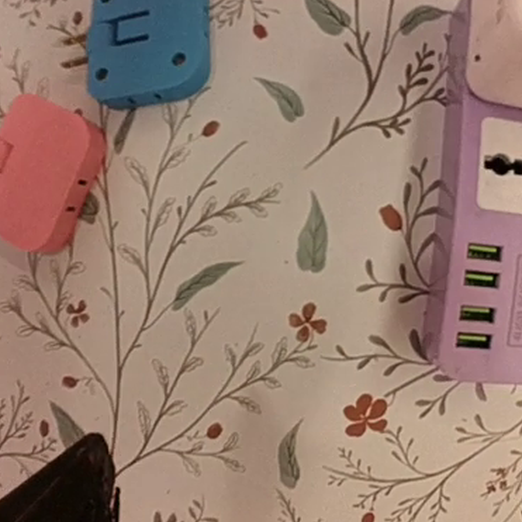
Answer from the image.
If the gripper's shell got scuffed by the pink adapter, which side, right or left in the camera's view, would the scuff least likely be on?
right

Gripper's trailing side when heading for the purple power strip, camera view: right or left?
left

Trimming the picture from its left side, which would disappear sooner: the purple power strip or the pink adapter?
the pink adapter

